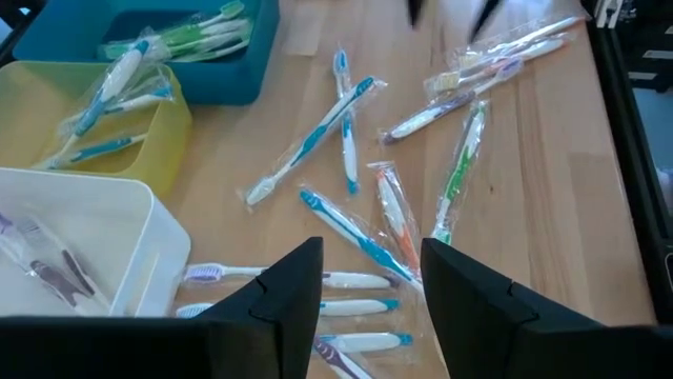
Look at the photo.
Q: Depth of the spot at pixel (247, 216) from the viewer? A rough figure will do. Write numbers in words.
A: Thirty-three centimetres
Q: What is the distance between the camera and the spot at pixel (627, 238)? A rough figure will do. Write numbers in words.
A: Thirty centimetres
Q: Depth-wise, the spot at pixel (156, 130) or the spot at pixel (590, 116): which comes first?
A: The spot at pixel (156, 130)
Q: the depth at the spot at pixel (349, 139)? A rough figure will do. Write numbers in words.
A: Thirty-five centimetres
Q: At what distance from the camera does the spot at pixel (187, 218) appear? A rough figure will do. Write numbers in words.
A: Thirty-three centimetres
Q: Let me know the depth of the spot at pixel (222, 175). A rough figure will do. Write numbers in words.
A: Thirty-five centimetres
